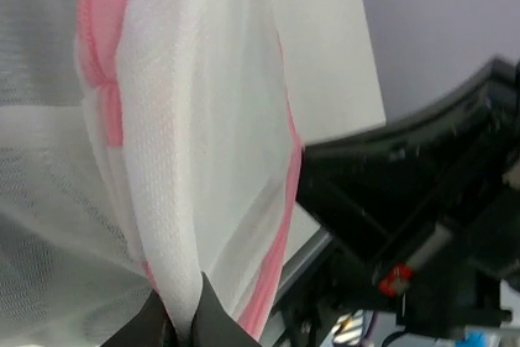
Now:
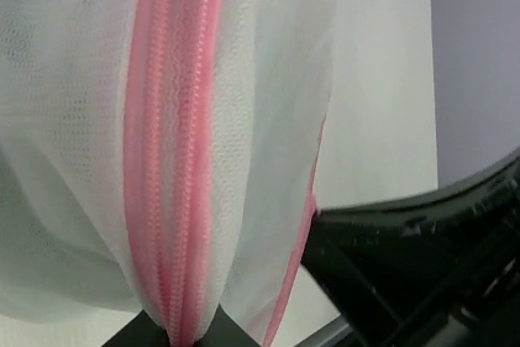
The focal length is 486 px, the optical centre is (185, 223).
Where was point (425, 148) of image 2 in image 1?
[361, 55]
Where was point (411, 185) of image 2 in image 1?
[353, 97]
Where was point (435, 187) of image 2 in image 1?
[378, 91]
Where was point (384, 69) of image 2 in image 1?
out of view
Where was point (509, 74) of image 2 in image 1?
out of view
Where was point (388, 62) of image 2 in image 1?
out of view
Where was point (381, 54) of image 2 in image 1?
out of view
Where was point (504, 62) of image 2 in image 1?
out of view
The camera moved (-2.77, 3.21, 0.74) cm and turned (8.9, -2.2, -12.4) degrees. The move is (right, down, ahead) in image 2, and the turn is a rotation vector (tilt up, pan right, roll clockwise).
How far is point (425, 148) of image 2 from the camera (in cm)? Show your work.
Match in image 1: (361, 55)
Lens distortion: small
With the camera's turn undone = (361, 55) rotated by (-8.9, 2.2, 12.4) degrees = (399, 176)
Disparity in y = 176 − 148 = 28 px
Pixels from centre = 176 − 223 = -47 px
Depth = (focal length × move down − pixels from centre × move ahead) / disparity = (486 × 3.21 − (-47) × 0.74) / 28 = (1560.06 − (-34.78)) / 28 = 1594.84 / 28 = 57.0 cm
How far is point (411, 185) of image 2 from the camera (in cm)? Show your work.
Match in image 1: (353, 97)
Lens distortion: small
With the camera's turn undone = (353, 97) rotated by (-8.9, 2.2, 12.4) degrees = (385, 214)
Disparity in y = 214 − 185 = 29 px
Pixels from centre = 214 − 223 = -9 px
Depth = (focal length × move down − pixels from centre × move ahead) / disparity = (486 × 3.21 − (-9) × 0.74) / 29 = (1560.06 − (-6.66)) / 29 = 1566.72 / 29 = 54.0 cm
